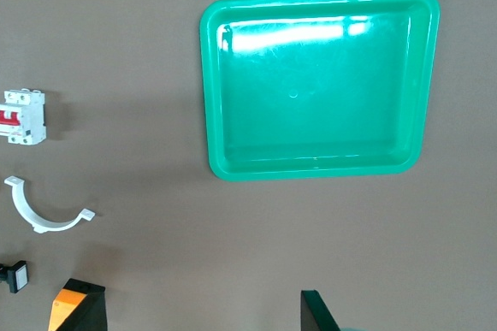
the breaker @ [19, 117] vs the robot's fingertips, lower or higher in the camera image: higher
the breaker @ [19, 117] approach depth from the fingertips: 32.2 cm
